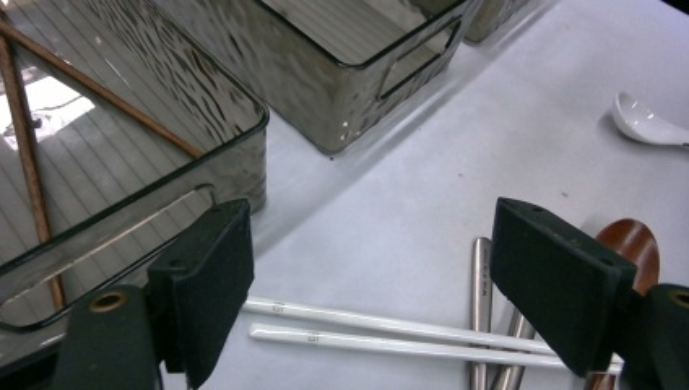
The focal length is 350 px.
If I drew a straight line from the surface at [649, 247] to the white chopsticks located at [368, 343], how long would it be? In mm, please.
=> 183 mm
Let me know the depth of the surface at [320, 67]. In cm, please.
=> 17.8 cm
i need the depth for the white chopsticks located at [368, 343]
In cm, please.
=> 18.1 cm
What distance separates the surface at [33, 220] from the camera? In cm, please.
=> 18.3 cm
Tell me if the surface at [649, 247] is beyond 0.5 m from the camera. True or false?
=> false
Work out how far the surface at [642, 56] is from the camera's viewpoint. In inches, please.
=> 14.0 in
